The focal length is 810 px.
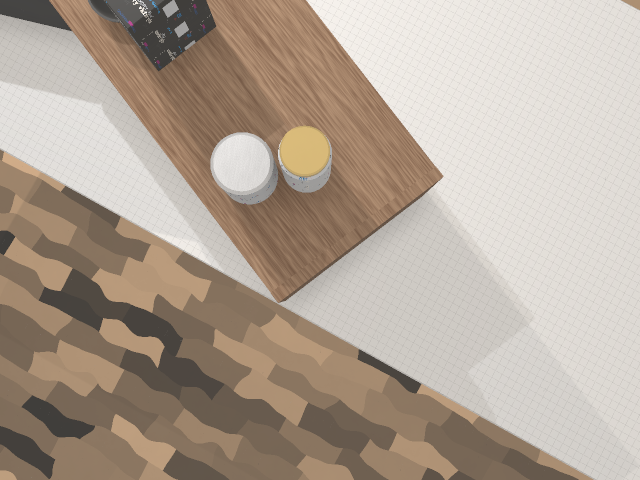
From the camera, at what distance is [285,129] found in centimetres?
105.5

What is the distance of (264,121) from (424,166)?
0.709 ft

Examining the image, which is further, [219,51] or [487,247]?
[487,247]

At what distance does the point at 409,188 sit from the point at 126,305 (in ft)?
4.225

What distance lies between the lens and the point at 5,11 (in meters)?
1.271

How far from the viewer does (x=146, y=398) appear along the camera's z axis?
6.997ft

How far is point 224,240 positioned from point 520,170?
1.574ft

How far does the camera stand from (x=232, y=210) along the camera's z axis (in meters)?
1.048

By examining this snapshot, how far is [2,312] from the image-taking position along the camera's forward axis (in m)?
2.147

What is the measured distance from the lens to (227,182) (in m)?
0.940

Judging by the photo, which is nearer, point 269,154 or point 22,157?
point 269,154

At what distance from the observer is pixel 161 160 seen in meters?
1.283

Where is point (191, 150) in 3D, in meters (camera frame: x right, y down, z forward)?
(-0.167, -0.116, 1.053)

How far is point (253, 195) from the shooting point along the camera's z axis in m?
0.963

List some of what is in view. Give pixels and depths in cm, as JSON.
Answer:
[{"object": "can", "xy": [244, 168], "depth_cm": 94.1}]

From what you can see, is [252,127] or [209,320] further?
[209,320]

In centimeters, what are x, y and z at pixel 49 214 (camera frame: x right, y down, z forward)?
(-72.1, -6.8, 216.3)

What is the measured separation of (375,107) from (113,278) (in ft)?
4.228
